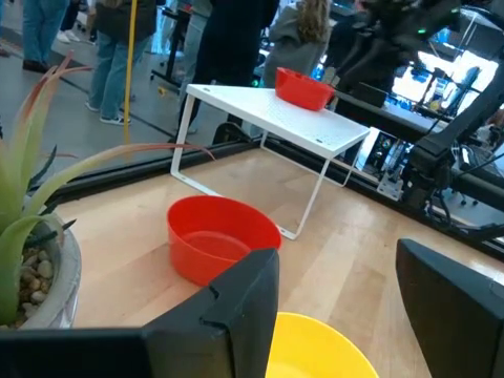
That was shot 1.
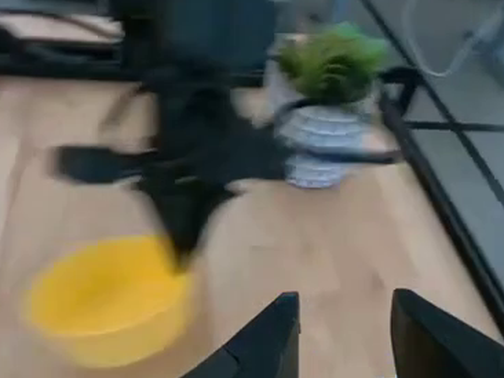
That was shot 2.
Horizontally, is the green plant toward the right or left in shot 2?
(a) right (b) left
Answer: (a) right
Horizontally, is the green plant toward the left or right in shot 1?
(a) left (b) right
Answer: (a) left
